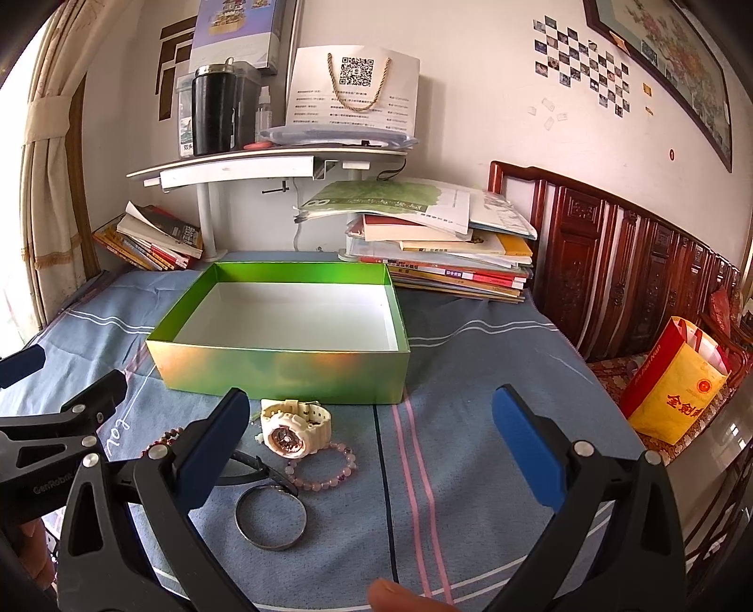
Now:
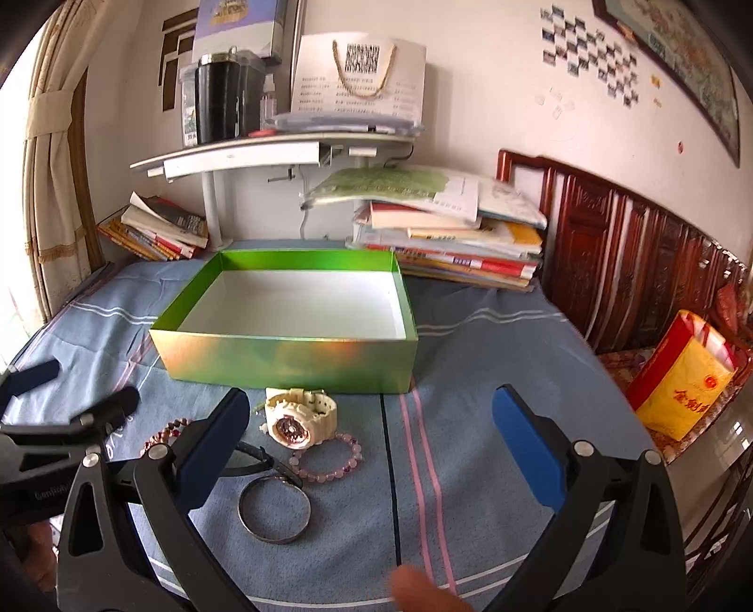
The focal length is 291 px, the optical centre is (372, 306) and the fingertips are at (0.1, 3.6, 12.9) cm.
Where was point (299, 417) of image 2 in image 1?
[295, 427]
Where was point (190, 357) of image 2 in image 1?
[186, 367]
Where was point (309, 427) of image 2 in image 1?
[304, 437]
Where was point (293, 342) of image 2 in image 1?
[288, 354]
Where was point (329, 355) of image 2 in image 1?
[323, 366]
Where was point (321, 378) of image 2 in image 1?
[315, 389]
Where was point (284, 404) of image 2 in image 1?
[279, 414]
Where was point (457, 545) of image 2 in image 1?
[452, 551]
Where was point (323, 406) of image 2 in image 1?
[317, 416]
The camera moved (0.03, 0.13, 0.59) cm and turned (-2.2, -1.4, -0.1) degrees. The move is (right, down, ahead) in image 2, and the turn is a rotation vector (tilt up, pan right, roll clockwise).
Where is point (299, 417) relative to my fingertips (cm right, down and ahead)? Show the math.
In image 1: (295, 427)
Lens distortion: small
Corrected for the turn = (295, 427) rotated by (2.2, 1.4, 0.1) degrees = (303, 413)
Parallax in x = 303 - 299 = 4 px, too small to triangulate
Depth by eye ≈ 21.3 cm
Right of the camera ≈ -5.7 cm
Down from the camera ≈ 8.8 cm
From the fingertips = (right, down, depth) - fingertips = (-5.7, 8.8, 21.3) - (0.1, 3.6, 12.9) = (-5.8, 5.2, 8.4) cm
Between the fingers? no
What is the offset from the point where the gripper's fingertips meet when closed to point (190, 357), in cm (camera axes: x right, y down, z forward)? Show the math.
In image 1: (186, 367)
Lens distortion: too large to triangulate
Depth by eye ≈ 25.5 cm
Right of the camera ≈ -18.8 cm
Down from the camera ≈ 5.3 cm
From the fingertips = (right, down, depth) - fingertips = (-18.8, 5.3, 25.5) - (0.1, 3.6, 12.9) = (-18.9, 1.7, 12.6) cm
Between the fingers? no
